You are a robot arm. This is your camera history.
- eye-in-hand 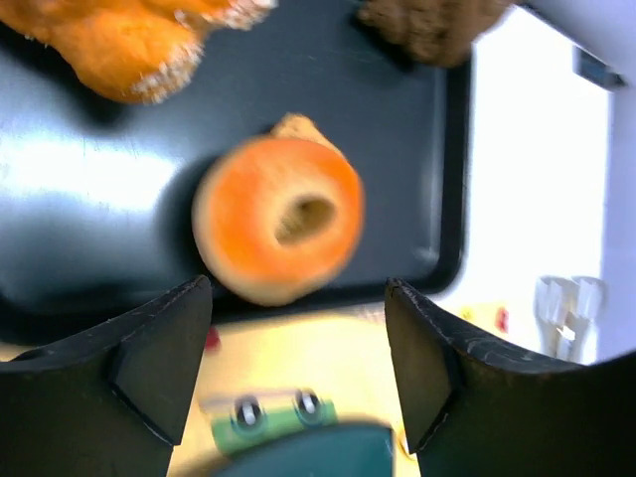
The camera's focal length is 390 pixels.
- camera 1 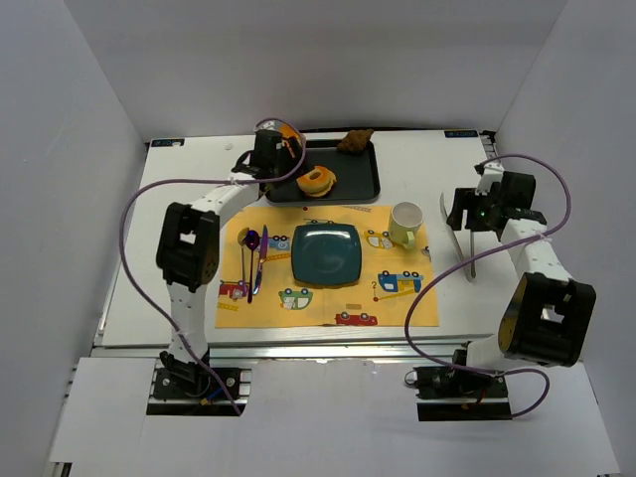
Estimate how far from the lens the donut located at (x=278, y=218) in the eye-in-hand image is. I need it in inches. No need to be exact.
8 inches.
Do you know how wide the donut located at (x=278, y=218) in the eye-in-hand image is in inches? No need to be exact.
4 inches.
